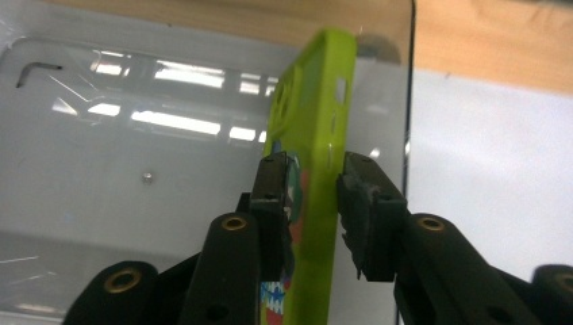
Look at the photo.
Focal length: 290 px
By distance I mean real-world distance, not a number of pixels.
Kindly provide the distance between the spot at pixel <554, 263> and the spot at pixel <375, 222>.
=> 195 mm
Not the pixel distance, the real one: how far is the spot at pixel <512, 211> from the spot at pixel <42, 276>?
=> 290 mm
How long would a straight line from the spot at pixel <496, 224> to the spot at pixel <168, 218> be?
=> 209 mm
Depth estimate for the spot at pixel <375, 222>, please.
=> 75 mm
Guess how far the spot at pixel <122, 233> is from the lens.
=> 172 mm
Along the optical axis, what's the offset from the spot at pixel <42, 276> to the spot at pixel <512, 211>?
=> 29 mm
Give the depth of the spot at pixel <168, 218> relative to the camera.
=> 175 mm
